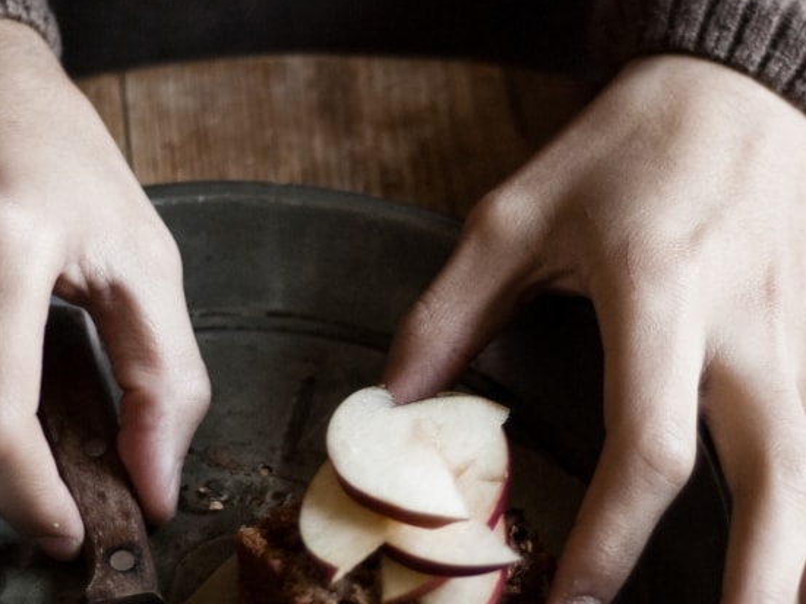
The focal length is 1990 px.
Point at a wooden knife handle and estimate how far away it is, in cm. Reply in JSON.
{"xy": [95, 464], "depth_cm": 54.0}
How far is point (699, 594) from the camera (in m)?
0.526
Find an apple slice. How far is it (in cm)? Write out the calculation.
Pixel: (391, 461)
Edges: (340, 405), (448, 521)
Apparent size = sqrt((448 - 340)**2 + (521 - 405)**2) = 158 px
Real size ~ 4.1 cm
Depth = focal length * real size / apparent size = 1990 * 4.1 / 158 = 51.6 cm
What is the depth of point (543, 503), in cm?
56.0
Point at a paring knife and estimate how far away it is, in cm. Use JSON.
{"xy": [125, 594], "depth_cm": 51.9}
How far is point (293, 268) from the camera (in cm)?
61.2
